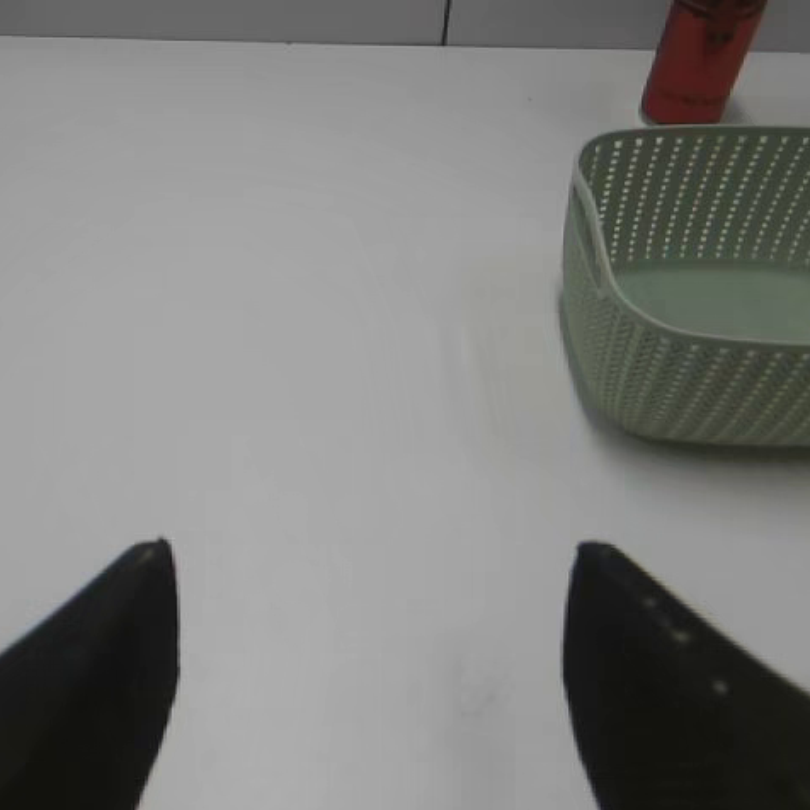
How far forward of the tool tip is the basket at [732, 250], along the tool axis?
376mm.
Is the basket on the left or right of the gripper as seen in the photo?
Right.
